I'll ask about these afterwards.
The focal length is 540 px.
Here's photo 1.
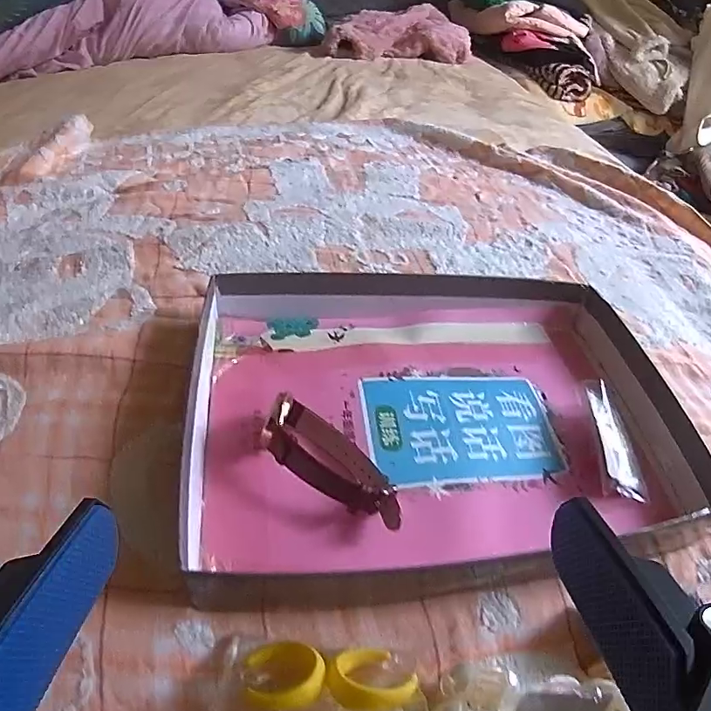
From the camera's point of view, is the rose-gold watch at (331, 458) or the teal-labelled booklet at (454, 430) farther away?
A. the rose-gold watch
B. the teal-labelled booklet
B
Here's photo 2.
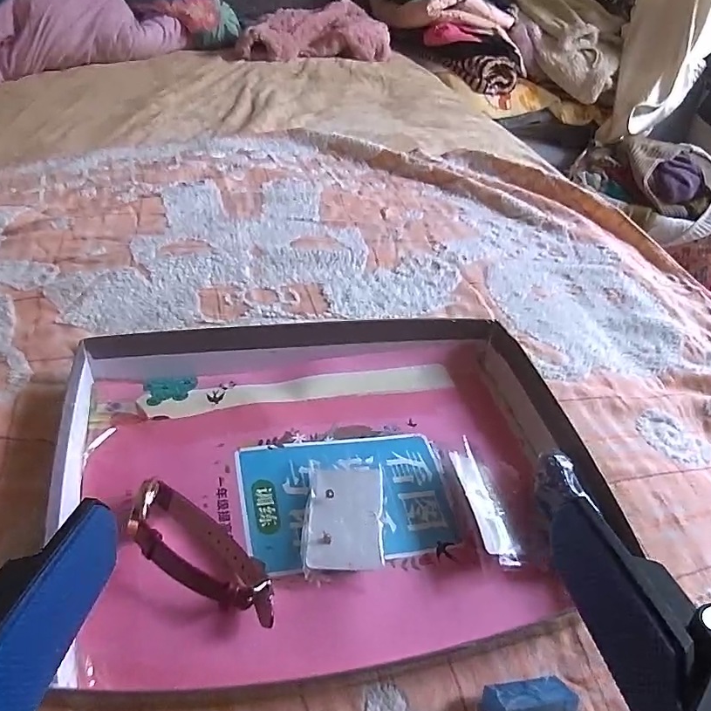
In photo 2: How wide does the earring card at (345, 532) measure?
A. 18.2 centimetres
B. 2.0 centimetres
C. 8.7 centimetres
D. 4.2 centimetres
D
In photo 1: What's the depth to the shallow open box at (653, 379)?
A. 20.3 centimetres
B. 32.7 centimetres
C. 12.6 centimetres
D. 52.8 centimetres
B
